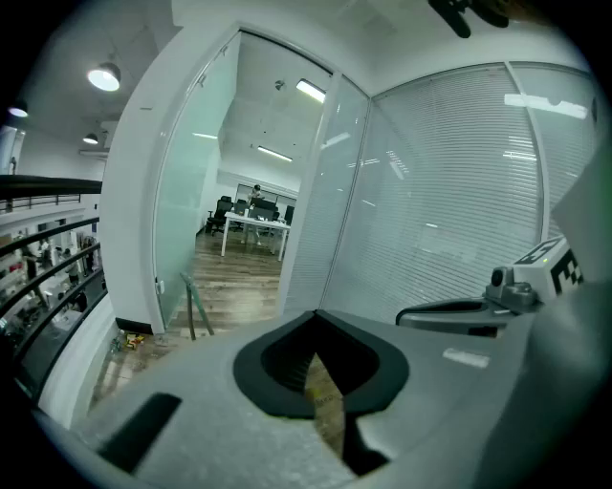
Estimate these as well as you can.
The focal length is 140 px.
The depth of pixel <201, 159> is 1.10m.
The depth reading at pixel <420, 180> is 0.74m.
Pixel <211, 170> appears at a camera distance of 3.53m.
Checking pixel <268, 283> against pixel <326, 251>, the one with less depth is pixel <326, 251>.
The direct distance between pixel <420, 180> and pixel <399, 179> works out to 0.15m.
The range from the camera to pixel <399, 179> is 0.87m.
